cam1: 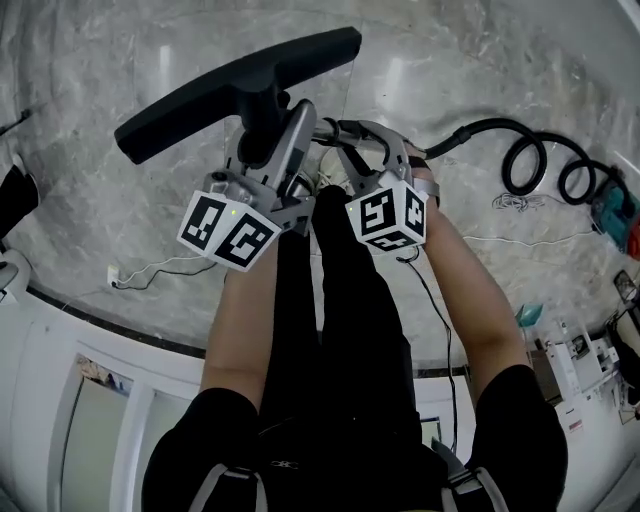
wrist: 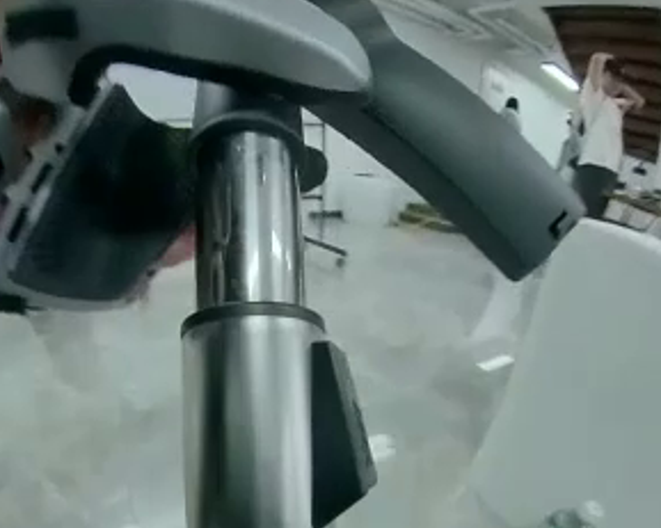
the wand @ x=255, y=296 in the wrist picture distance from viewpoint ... 10.0 centimeters.
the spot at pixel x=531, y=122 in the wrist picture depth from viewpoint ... 449.3 centimeters.
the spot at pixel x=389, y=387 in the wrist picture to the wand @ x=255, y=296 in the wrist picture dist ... 99.5 centimeters.
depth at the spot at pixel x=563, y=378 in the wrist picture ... 52.0 centimeters.
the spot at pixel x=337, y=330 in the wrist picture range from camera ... 135.7 centimeters.
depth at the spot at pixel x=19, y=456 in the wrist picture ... 55.7 centimeters.
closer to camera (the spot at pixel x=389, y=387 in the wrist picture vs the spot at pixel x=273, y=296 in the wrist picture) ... The spot at pixel x=273, y=296 in the wrist picture.
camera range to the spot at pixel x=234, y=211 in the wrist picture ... 10.9 centimeters.
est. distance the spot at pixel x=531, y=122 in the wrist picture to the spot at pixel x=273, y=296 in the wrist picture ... 545.7 centimeters.
